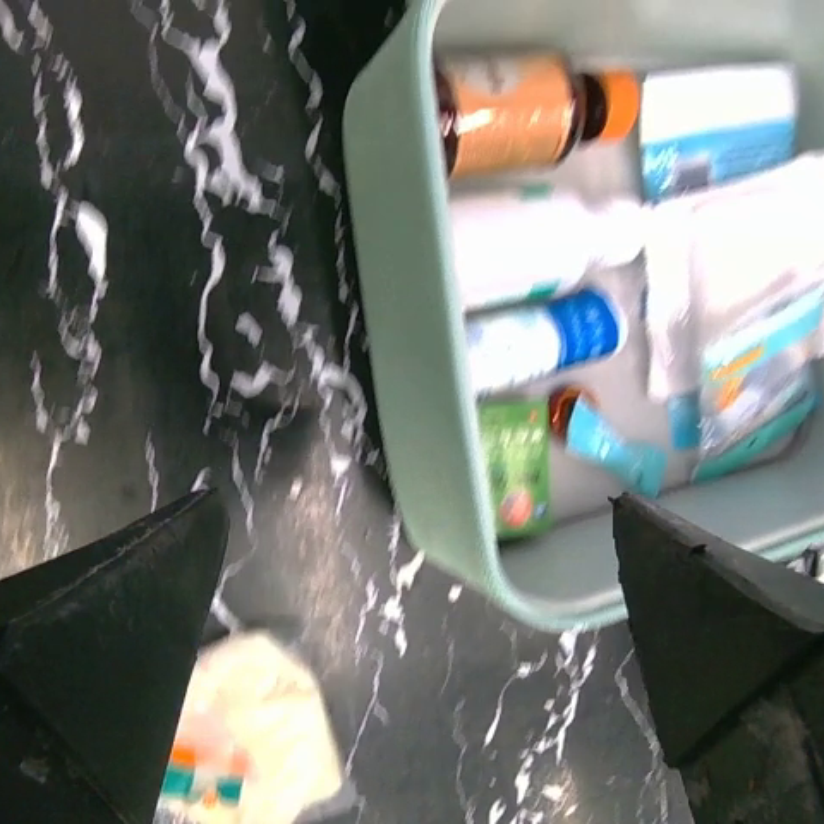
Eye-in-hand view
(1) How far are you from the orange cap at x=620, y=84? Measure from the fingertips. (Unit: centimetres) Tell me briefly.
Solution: Approximately 21.2 cm.
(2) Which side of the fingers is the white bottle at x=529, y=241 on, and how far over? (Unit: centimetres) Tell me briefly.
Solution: Probably 4.2 cm to the right.
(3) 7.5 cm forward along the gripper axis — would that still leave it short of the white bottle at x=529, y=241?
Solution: yes
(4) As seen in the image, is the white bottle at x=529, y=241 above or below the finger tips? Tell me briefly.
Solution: In the image, the white bottle at x=529, y=241 is above the finger tips.
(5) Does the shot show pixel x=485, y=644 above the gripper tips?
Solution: No.
